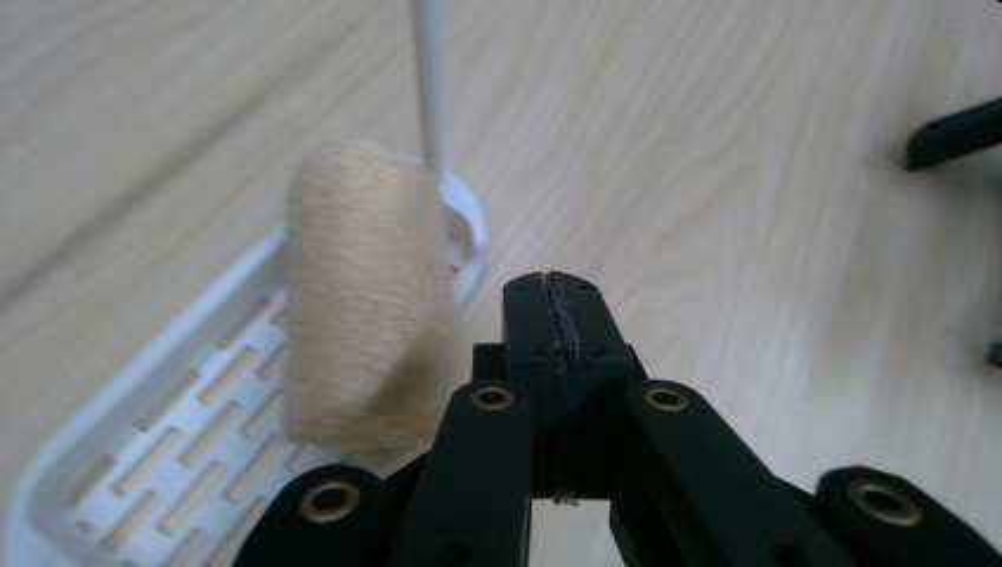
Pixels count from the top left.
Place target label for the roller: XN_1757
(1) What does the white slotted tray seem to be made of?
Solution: White plastic
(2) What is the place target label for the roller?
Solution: XN_1757
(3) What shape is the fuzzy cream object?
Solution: It is roughly a cylinder with rounded edges.
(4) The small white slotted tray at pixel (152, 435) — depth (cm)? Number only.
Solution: 15.5
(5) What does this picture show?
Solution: A closed black gripper is in front of a white slotted tray and a fuzzy cream roll with a thin pale rod, all over a light wood-grain surface.
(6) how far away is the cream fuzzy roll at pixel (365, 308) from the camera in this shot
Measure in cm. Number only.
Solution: 12.6
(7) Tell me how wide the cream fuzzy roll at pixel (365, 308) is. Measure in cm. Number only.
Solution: 4.2
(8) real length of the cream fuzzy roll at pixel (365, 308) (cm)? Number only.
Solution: 8.1
